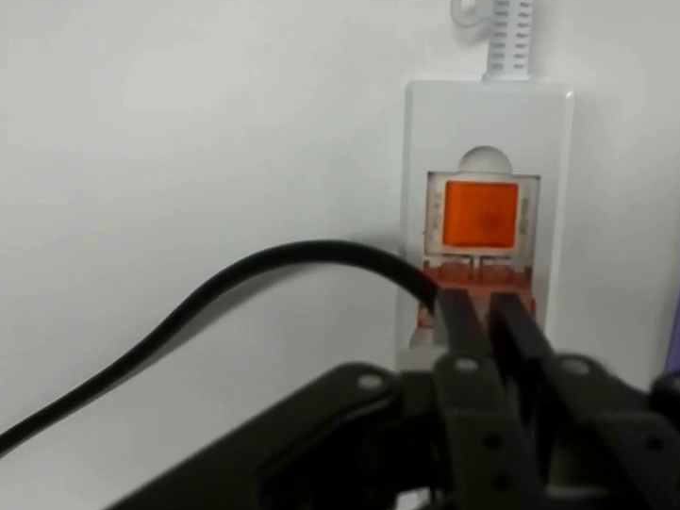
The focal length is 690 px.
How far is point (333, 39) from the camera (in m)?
0.238
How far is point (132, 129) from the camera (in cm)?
25.5
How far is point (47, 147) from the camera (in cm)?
26.1
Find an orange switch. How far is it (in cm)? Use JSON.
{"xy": [482, 202], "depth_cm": 20.9}
